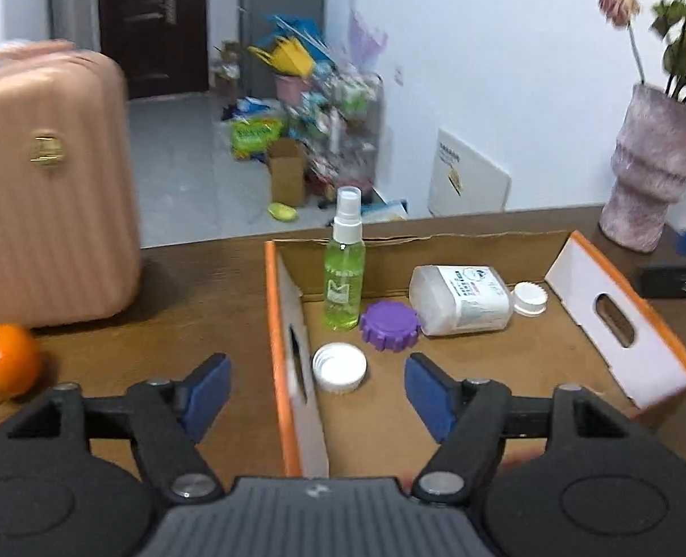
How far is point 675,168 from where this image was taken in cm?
44.0

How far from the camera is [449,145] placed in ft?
4.574

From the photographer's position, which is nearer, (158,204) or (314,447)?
(314,447)

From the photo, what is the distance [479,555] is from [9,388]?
0.360 meters

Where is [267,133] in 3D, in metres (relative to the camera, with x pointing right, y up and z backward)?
(-0.463, 0.900, -2.501)

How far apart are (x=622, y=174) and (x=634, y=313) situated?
287mm

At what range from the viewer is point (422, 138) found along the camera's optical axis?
1592mm

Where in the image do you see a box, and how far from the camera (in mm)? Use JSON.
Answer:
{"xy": [617, 327], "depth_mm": 355}

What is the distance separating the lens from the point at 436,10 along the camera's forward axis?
1.301m

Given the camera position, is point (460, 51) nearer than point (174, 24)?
Yes

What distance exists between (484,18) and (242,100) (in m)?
1.967

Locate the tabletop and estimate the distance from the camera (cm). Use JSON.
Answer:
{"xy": [208, 298], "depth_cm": 40.1}

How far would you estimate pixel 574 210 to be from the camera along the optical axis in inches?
24.85

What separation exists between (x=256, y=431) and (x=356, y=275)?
14.6 cm

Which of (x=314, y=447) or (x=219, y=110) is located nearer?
(x=314, y=447)

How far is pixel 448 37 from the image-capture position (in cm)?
127.9

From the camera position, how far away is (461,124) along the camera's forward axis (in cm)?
132.4

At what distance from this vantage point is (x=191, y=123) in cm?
321.2

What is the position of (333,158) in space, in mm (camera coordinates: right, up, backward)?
(-46, 583, -2017)
